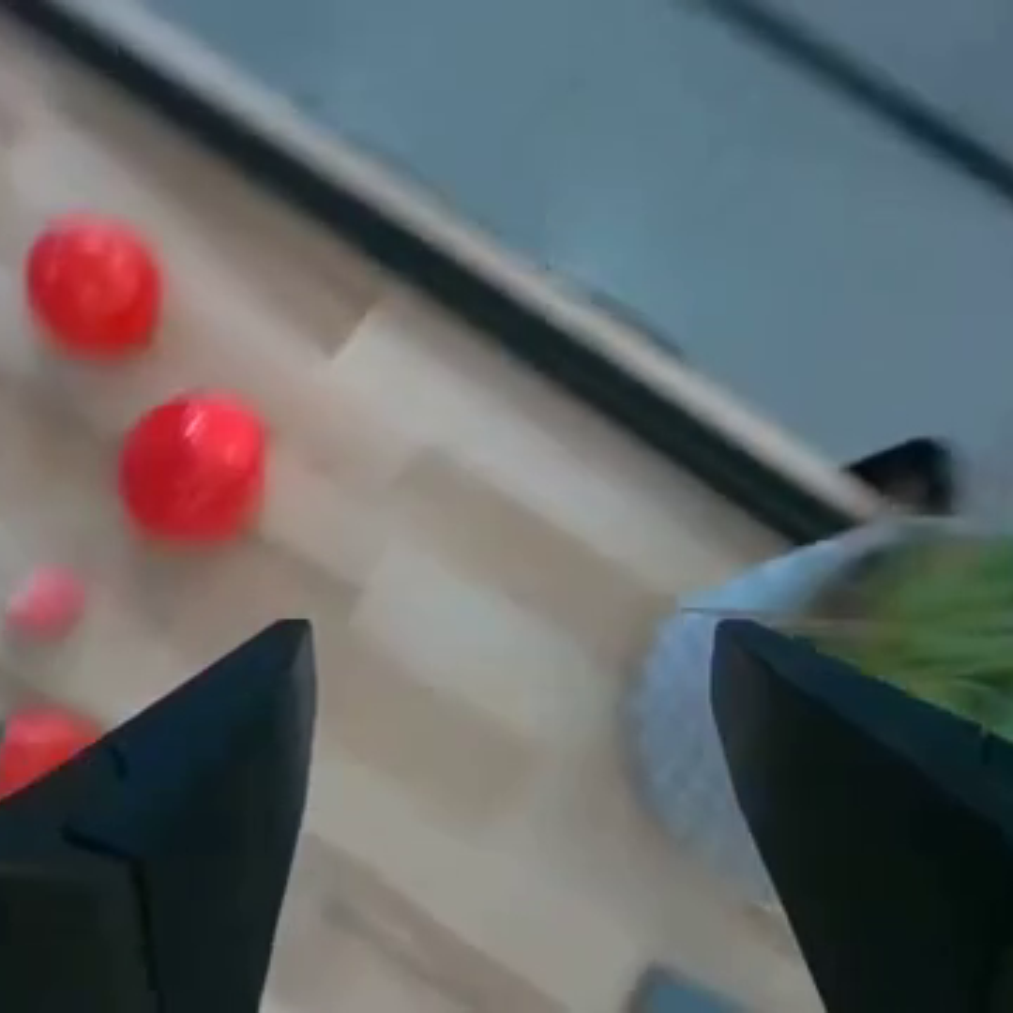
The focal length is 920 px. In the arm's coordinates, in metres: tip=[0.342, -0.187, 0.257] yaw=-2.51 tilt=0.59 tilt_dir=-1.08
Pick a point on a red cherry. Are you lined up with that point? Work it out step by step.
Red cherry: pixel (46, 735)
Going straight down, the gripper lands at: (414, 698)
Gap right in the image ≈ -0.132 m
Gap up in the image ≈ -0.015 m
Image right, in the arm's axes = (cos(yaw), sin(yaw)) = (cos(-2.51), sin(-2.51)) = (-0.807, -0.590)
Image up, in the arm's axes = (-sin(yaw), cos(yaw)) = (0.590, -0.807)
Move = gap right * image right + gap up * image up = -0.132 * (-0.807, -0.590) + (-0.015) * (0.590, -0.807) = (0.098, 0.090) m
Goal = tip + move = (0.342, -0.187) + (0.098, 0.090) = (0.440, -0.097) m
Distance to move = sqrt(0.098^2 + 0.090^2) = 0.133 m
Lined up (within 0.02 m)? 0.133 >= 0.02, so no
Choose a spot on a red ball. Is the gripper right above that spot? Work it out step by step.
Red ball: pixel (91, 265)
Going straight down, the gripper lands at: (414, 698)
Gap right in the image ≈ -0.131 m
Gap up in the image ≈ 0.164 m
Image right, in the arm's axes = (cos(yaw), sin(yaw)) = (cos(-2.51), sin(-2.51)) = (-0.807, -0.590)
Image up, in the arm's axes = (-sin(yaw), cos(yaw)) = (0.590, -0.807)
Move = gap right * image right + gap up * image up = -0.131 * (-0.807, -0.590) + 0.164 * (0.590, -0.807) = (0.202, -0.055) m
Goal = tip + move = (0.342, -0.187) + (0.202, -0.055) = (0.544, -0.242) m
Distance to move = sqrt(0.202^2 + (-0.055)^2) = 0.209 m
Lined up (within 0.02 m)? 0.209 >= 0.02, so no
